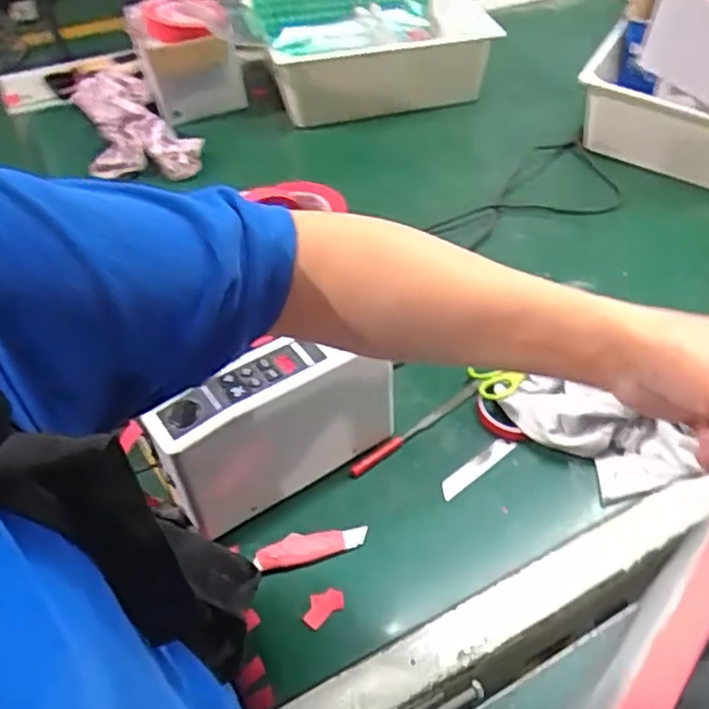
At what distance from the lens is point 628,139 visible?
0.974m

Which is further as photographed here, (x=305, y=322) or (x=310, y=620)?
(x=310, y=620)

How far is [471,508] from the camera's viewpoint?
0.635 m

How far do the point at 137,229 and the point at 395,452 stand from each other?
0.418 meters

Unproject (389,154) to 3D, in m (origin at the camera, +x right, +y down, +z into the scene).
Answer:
(0.063, -0.328, 1.131)

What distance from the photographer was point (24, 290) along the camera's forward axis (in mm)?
271

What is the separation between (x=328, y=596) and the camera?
1.884ft

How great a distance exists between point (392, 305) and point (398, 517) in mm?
338

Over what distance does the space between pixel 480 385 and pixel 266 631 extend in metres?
0.321

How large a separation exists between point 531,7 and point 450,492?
116.1 cm

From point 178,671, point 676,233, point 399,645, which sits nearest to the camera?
point 178,671

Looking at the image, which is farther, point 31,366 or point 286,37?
point 286,37

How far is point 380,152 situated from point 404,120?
67mm

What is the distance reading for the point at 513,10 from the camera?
4.541 ft

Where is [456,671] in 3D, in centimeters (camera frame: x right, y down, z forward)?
(8.4, 25.7, 52.7)

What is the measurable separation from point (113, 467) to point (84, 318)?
0.067 meters

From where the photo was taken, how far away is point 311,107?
110.3 centimetres

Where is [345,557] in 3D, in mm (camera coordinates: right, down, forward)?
(-6, 183, 601)

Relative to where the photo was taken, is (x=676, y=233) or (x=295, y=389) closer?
(x=295, y=389)

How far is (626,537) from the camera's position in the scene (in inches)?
23.00

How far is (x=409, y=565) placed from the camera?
0.594m

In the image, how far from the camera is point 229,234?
336 millimetres

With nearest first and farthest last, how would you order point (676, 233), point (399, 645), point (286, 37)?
point (399, 645)
point (676, 233)
point (286, 37)
